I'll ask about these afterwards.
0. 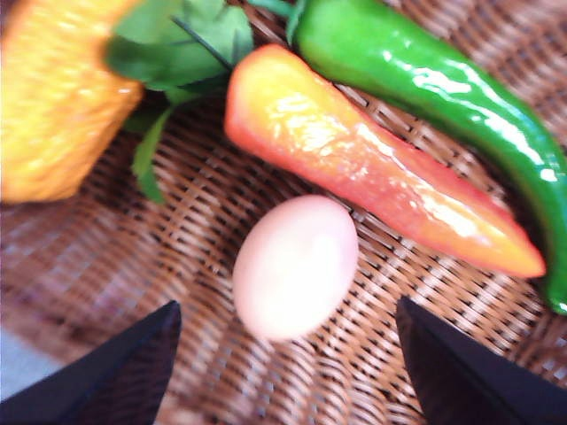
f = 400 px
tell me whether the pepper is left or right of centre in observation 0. right
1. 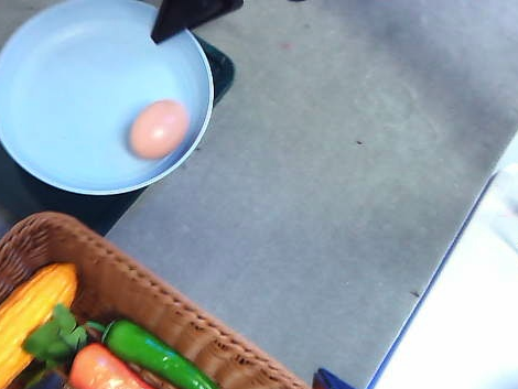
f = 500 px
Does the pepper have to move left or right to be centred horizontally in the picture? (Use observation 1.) right
